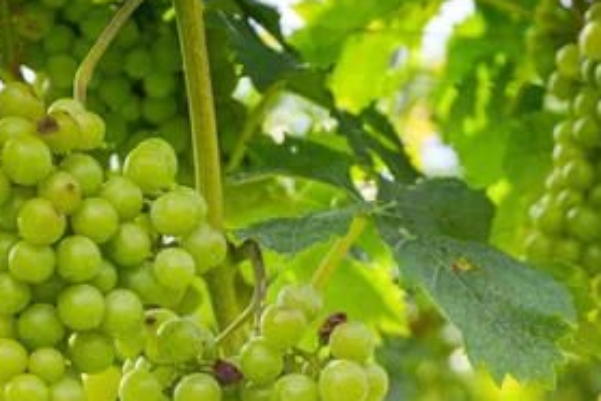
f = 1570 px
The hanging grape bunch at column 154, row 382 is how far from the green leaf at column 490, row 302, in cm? approx. 12.8cm
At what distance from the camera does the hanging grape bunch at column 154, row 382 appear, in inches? approx. 20.8in
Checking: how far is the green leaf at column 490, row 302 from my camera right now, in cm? approx. 57.0cm
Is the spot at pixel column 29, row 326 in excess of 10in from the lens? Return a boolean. true
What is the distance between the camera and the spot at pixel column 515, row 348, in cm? approx. 56.4cm
